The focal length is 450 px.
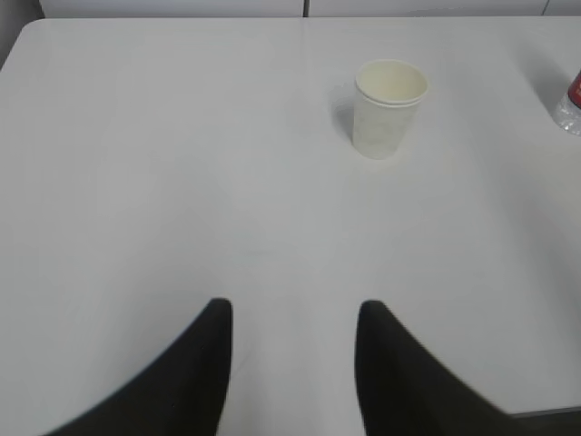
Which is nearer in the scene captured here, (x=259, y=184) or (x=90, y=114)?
(x=259, y=184)

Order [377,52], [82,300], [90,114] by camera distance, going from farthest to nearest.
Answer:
[377,52], [90,114], [82,300]

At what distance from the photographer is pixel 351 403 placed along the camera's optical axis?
32.9cm

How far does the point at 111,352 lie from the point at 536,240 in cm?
39.1

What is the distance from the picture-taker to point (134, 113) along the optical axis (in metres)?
0.525

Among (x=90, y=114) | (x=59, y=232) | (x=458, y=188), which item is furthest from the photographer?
(x=90, y=114)

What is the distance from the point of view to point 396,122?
0.442m

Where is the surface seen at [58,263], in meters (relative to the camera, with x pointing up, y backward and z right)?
(-0.053, -0.394, -0.203)

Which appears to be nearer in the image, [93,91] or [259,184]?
[259,184]

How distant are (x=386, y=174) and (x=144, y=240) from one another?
0.834 ft

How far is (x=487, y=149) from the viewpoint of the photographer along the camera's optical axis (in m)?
0.509

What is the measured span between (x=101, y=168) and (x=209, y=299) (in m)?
0.196

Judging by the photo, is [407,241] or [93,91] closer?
[407,241]

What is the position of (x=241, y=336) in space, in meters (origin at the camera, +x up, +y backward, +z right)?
(-0.107, -0.359, -0.039)

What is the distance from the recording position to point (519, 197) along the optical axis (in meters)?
0.465

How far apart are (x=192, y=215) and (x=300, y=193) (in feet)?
0.365

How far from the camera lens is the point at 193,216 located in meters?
0.432

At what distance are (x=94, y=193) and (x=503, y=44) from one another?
0.584m

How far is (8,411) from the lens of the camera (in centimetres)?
31.7

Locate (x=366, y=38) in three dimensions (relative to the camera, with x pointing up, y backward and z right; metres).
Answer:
(0.238, -0.649, 0.109)

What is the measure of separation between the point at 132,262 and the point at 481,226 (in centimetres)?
33.1

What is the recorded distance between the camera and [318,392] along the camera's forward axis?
334mm

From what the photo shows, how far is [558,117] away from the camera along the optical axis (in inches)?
21.38
